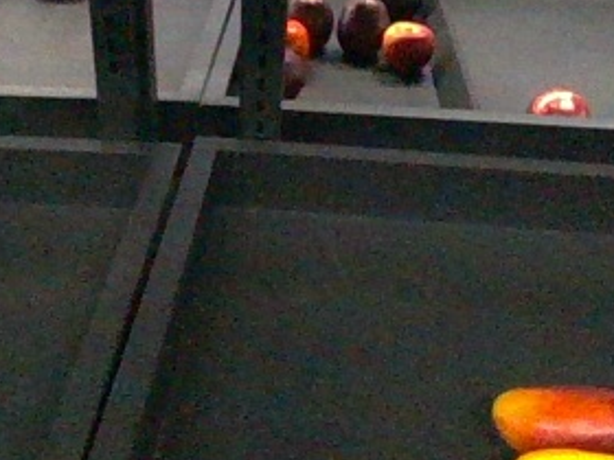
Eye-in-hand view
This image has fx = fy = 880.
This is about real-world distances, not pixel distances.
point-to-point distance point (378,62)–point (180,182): 50.1 cm.
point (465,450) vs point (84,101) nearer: Point (465,450).
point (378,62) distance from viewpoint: 122.7 cm.
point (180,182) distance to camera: 81.8 cm.
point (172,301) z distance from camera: 67.7 cm.
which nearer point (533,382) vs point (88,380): Point (88,380).
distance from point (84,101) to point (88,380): 39.3 cm.
